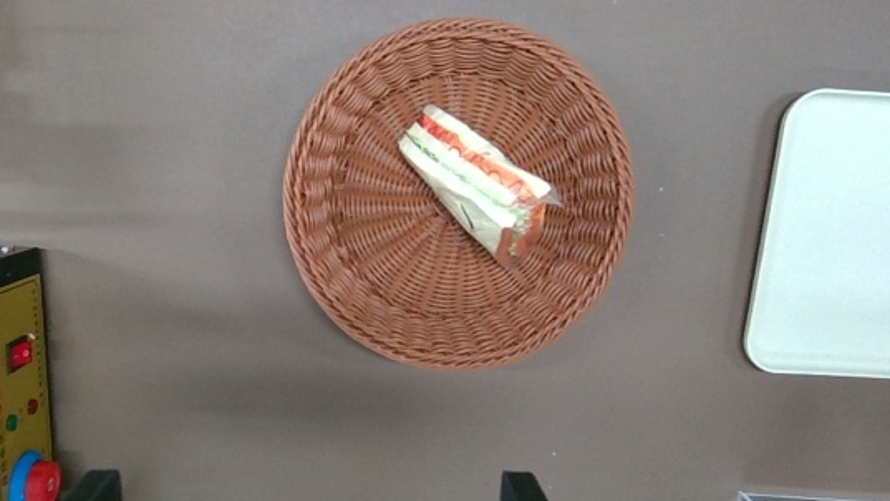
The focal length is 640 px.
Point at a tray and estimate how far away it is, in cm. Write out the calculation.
Pixel: (817, 317)
Edge pixels: (817, 90), (817, 374)
Span in the image = 374 - 90 = 284 px
Actual span ≈ 27.2 cm
Distance from the camera = focal length × actual span / span in the image = 640 × 27.2 / 284 = 61.3 cm
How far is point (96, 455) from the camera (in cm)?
63.8
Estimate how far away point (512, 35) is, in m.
0.534
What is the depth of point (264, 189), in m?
0.596
